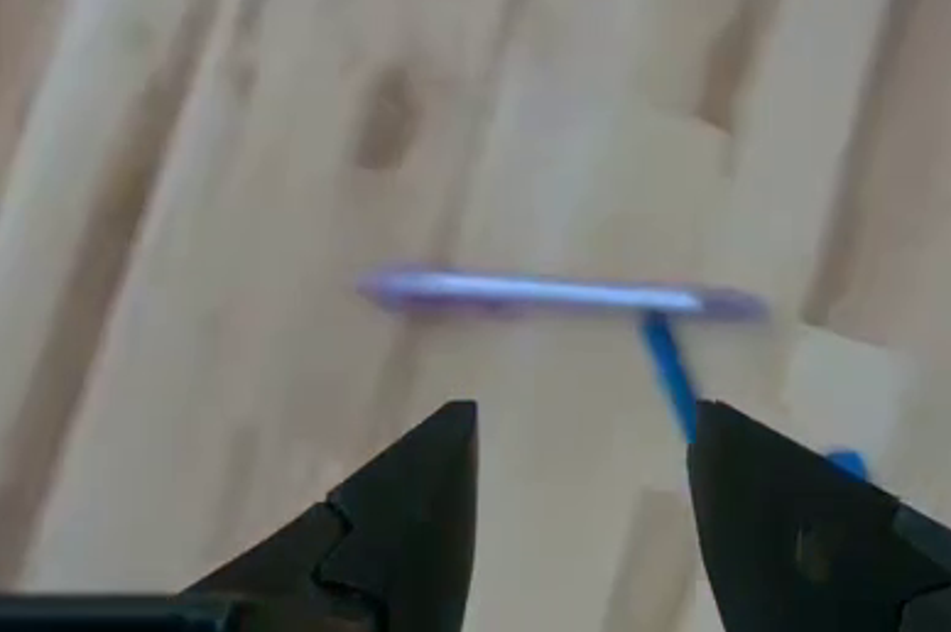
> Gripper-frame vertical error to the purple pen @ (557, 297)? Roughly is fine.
Down by 3 cm.
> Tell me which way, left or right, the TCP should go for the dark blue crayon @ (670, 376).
Right.
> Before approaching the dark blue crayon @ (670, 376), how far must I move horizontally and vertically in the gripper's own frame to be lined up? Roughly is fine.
Right by 4 cm; down by 6 cm.
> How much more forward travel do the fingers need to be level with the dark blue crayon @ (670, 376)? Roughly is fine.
About 15 cm.
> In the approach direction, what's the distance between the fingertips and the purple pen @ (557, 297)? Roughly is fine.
About 15 cm.
